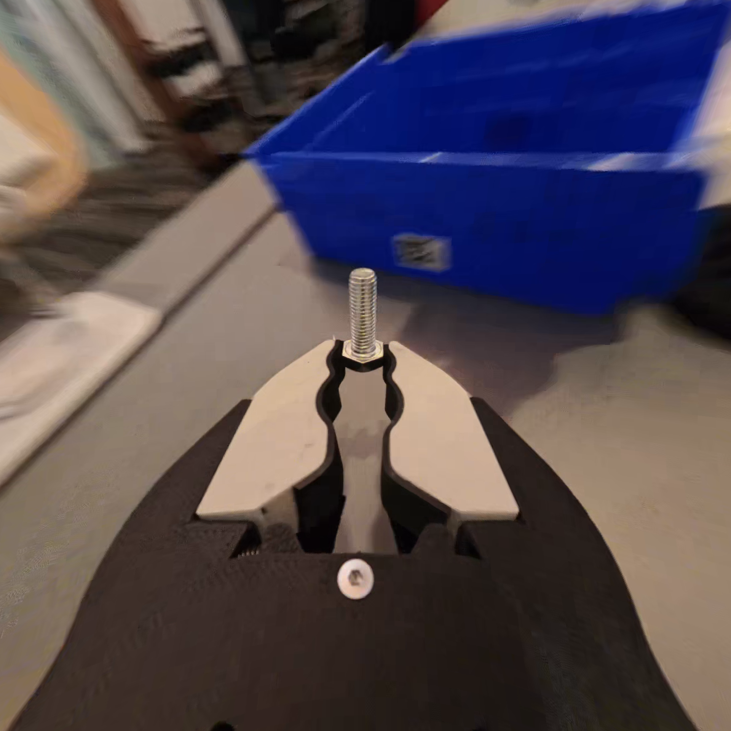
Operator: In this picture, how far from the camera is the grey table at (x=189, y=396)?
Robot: about 251 mm
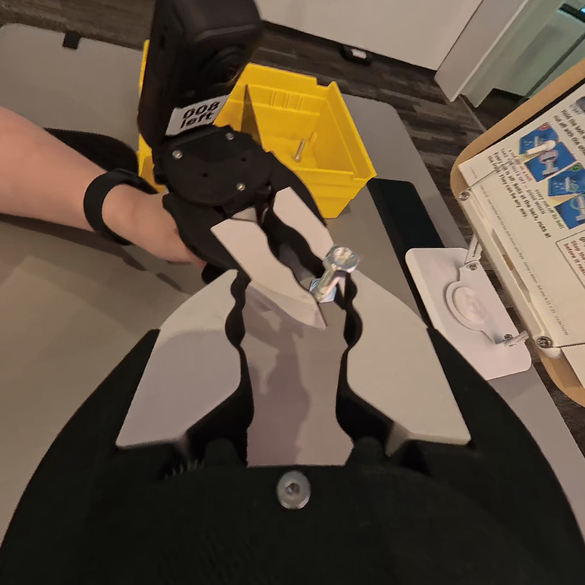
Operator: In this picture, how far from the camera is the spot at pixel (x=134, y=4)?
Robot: about 1900 mm
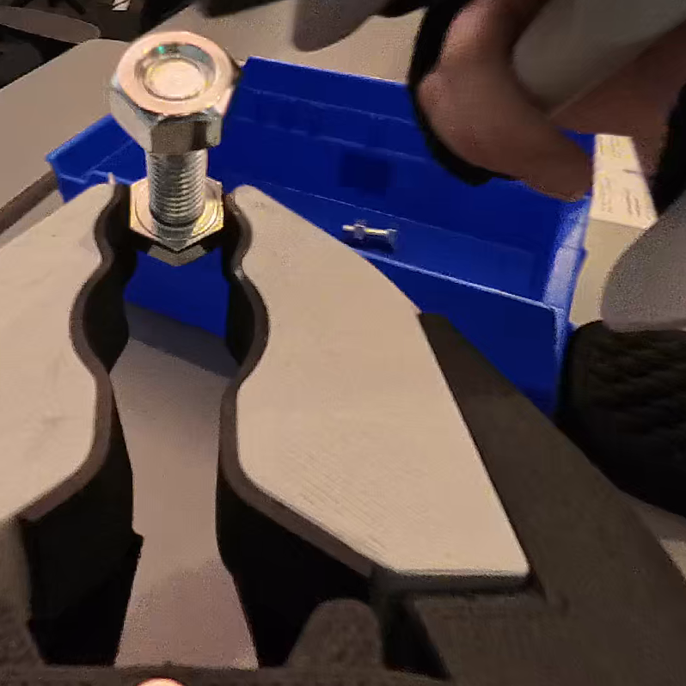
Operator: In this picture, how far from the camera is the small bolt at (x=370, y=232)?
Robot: about 508 mm
